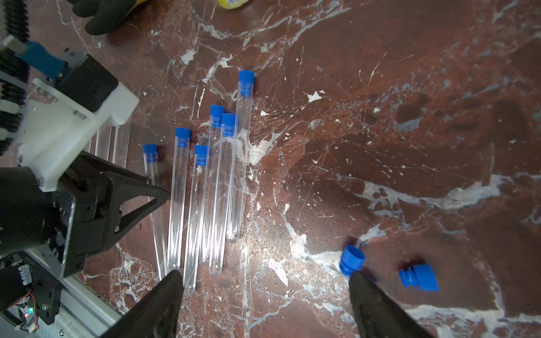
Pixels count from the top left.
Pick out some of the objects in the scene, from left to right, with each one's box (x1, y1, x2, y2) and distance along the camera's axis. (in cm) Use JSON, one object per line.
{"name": "blue plastic cap", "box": [142, 144, 158, 154], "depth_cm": 23.4}
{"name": "clear test tube", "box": [167, 128, 191, 271], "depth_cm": 21.5}
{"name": "blue plastic cap", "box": [176, 127, 191, 139], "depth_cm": 21.4}
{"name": "clear test tube", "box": [183, 145, 208, 296], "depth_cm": 22.0}
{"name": "blue plastic cap", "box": [194, 144, 208, 156], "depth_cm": 20.2}
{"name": "clear test tube", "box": [199, 105, 225, 263], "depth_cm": 19.4}
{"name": "clear test tube", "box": [209, 113, 236, 277], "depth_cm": 20.3}
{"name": "blue plastic cap", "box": [210, 105, 225, 119], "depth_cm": 19.4}
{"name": "blue plastic cap", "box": [222, 113, 236, 127], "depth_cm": 19.0}
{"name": "clear test tube", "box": [227, 70, 254, 242], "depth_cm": 18.2}
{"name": "blue plastic cap", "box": [238, 70, 255, 84], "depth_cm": 18.2}
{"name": "blue plastic cap", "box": [339, 245, 365, 277], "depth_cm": 14.9}
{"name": "blue plastic cap", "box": [399, 264, 439, 291], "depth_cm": 13.5}

